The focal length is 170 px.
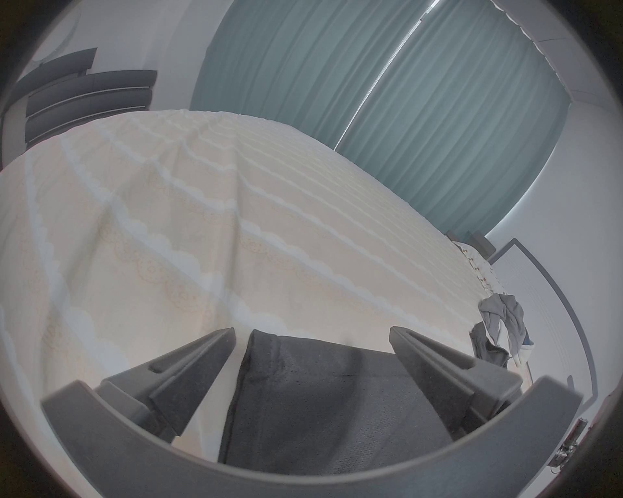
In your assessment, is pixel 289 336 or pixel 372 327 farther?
pixel 372 327

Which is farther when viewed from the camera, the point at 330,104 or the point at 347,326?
the point at 330,104

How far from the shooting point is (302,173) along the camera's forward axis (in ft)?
1.12

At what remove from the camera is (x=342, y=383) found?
9.7cm

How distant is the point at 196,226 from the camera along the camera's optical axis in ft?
0.42

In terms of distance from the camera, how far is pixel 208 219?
0.14 m

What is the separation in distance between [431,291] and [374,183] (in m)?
0.67

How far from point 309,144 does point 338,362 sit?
77.3 cm

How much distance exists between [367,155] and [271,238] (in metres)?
1.41

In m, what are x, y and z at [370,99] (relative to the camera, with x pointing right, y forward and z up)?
(0.459, 0.986, 1.155)

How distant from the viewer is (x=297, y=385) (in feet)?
0.28

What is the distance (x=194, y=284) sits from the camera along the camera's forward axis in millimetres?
98

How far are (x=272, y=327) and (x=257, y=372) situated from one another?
0.03 metres

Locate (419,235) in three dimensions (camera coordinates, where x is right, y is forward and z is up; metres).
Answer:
(0.370, 0.513, 0.047)

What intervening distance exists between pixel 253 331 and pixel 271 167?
0.911ft

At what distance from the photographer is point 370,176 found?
0.89 metres

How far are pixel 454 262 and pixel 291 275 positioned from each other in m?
0.78

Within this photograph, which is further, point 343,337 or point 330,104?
point 330,104

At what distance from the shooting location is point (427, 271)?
0.33 metres

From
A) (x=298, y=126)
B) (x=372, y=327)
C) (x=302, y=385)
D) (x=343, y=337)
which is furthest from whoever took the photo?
(x=298, y=126)

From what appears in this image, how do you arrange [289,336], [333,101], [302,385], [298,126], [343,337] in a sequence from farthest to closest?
[298,126] → [333,101] → [343,337] → [289,336] → [302,385]

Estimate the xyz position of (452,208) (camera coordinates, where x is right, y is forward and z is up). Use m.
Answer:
(1.332, 1.268, 0.386)

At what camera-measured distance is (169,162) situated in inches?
6.36
